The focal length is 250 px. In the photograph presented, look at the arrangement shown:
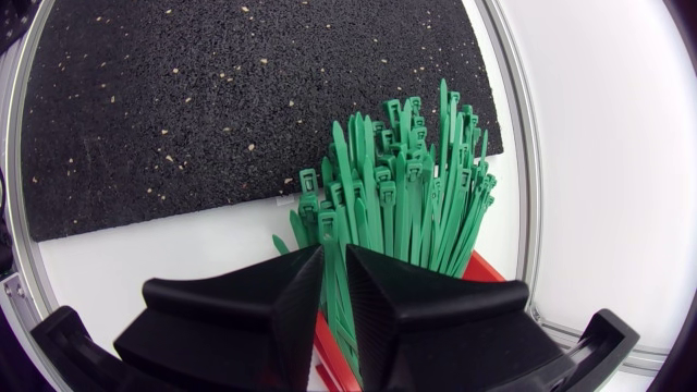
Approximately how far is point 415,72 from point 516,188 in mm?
286

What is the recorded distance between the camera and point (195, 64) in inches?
6.06

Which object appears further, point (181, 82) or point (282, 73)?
point (282, 73)

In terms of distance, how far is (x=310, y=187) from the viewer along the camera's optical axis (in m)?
0.125

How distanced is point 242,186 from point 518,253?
475 millimetres

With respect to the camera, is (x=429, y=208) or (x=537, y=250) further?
(x=537, y=250)

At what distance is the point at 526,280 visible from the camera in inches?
13.71

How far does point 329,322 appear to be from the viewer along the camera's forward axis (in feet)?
0.439

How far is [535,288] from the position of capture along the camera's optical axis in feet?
1.152

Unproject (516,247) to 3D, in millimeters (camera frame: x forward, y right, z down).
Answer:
(362, 332, 119)

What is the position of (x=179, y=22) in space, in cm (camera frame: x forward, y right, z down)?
(14.3, -13.4, -13.7)

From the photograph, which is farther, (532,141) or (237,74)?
(532,141)

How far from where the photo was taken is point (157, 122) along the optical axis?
0.145 meters

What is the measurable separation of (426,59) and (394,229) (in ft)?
0.695

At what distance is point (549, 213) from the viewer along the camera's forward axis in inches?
13.18

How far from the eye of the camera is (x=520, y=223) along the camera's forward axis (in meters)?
0.361

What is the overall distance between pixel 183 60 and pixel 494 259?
466mm
